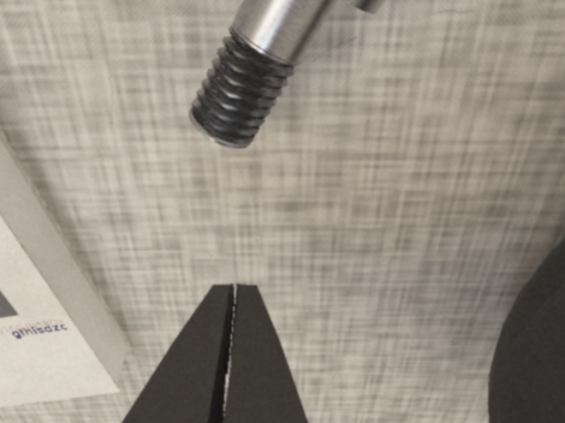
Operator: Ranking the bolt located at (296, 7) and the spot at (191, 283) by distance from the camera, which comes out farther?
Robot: In this photo, of the bolt located at (296, 7) and the spot at (191, 283), the more distant one is the spot at (191, 283).
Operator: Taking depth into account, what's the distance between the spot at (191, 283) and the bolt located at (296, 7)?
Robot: The actual distance between the spot at (191, 283) and the bolt located at (296, 7) is close to 12.3 cm.
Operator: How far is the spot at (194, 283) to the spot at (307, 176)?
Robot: The spot at (194, 283) and the spot at (307, 176) are 6.8 cm apart.
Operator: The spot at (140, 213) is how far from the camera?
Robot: The depth at the spot at (140, 213) is 17.4 cm.
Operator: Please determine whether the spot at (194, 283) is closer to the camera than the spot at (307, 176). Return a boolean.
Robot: false
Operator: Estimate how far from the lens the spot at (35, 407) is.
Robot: In camera coordinates, the spot at (35, 407) has a depth of 24.8 cm.
